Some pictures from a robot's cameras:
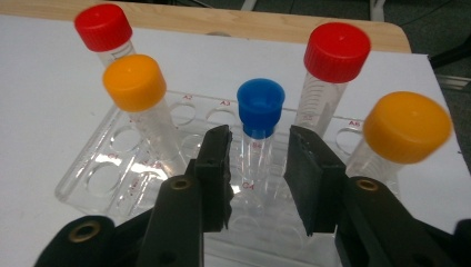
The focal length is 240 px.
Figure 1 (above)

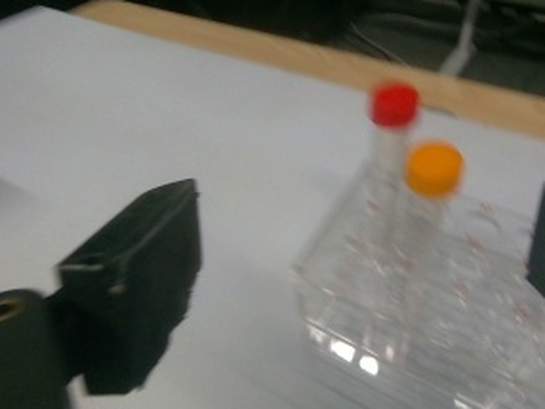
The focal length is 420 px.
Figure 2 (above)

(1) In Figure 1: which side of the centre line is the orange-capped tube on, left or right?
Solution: left
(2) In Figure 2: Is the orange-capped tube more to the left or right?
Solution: right
